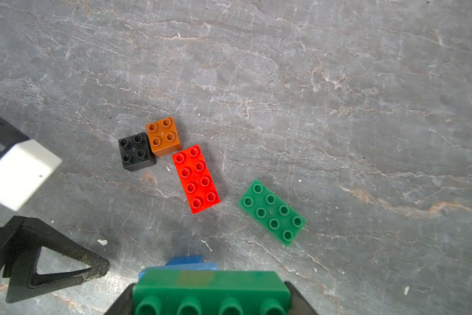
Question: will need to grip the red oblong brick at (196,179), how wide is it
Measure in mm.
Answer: ~32 millimeters.

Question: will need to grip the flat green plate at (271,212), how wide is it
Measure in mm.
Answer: ~31 millimeters.

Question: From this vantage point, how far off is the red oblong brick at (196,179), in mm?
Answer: ~211 millimeters.

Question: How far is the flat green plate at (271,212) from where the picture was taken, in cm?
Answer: ~20.1 centimeters.

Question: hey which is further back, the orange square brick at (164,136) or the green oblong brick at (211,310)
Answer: The orange square brick.

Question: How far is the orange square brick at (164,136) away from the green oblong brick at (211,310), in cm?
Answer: ~17.5 centimeters.

